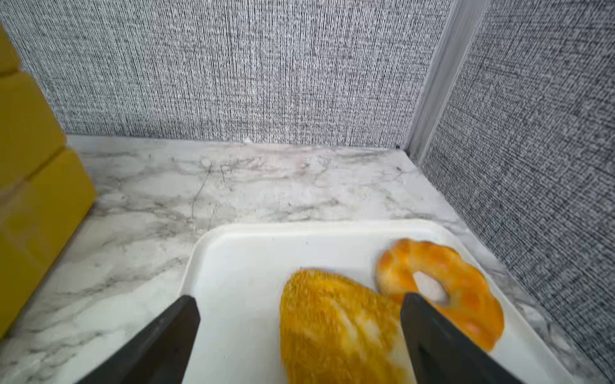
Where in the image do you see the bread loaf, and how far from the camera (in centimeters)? [332, 326], 14.0 centimeters
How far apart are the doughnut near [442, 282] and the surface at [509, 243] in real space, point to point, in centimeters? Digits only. 18.4
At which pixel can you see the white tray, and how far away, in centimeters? [233, 259], 23.5 centimeters
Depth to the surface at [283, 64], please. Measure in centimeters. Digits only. 40.0
